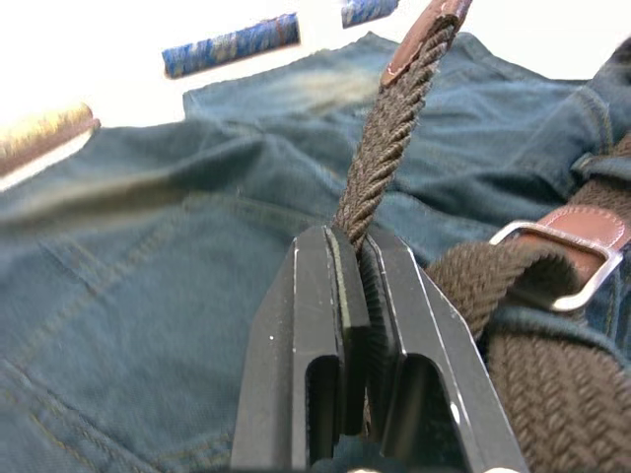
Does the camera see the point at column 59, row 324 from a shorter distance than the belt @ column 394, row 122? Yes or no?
no
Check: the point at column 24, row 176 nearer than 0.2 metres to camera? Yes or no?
no
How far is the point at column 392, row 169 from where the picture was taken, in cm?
8.8 centimetres
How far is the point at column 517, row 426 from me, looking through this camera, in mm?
93 millimetres
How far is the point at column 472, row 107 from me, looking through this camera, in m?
0.311 metres
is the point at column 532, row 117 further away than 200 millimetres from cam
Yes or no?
yes
